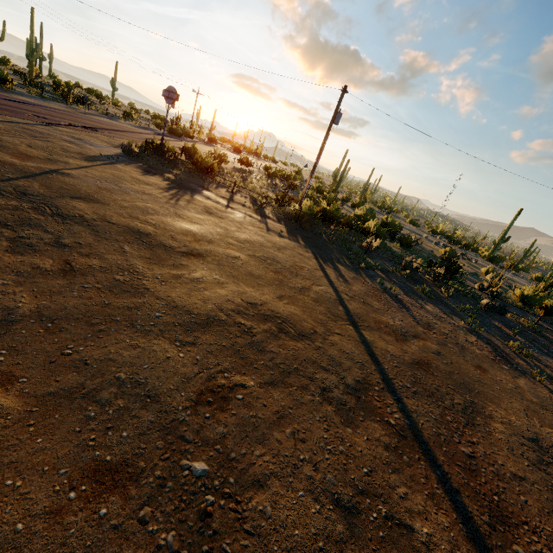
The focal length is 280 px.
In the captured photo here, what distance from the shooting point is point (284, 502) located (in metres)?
3.28

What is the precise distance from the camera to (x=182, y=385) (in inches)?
165

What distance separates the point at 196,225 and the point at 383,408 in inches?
339

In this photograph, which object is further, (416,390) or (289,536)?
(416,390)

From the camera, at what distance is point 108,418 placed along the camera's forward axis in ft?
11.3

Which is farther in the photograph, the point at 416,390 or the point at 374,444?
the point at 416,390

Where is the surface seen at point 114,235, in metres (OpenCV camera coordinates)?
(-4.40, -1.12, 7.51)

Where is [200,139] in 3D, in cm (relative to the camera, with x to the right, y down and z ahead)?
(-1635, -2961, 5978)

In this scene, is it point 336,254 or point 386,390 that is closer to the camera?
point 386,390

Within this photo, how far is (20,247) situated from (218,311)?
13.9 feet

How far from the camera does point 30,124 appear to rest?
15047mm

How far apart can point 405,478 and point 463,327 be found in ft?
31.6

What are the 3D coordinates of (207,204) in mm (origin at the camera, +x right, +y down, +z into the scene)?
(-3476, -3651, 13992)

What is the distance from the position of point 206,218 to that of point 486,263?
177 feet

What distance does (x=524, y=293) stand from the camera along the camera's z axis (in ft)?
68.0

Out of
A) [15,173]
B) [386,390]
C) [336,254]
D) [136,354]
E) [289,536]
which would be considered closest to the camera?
[289,536]

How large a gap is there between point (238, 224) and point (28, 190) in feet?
24.2

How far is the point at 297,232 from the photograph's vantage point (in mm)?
16328

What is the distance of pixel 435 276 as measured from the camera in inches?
685

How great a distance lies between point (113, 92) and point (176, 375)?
89.7 m

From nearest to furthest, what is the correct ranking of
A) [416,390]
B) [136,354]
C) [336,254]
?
[136,354] < [416,390] < [336,254]

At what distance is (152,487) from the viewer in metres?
2.97

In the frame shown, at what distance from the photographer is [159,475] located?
3.09m
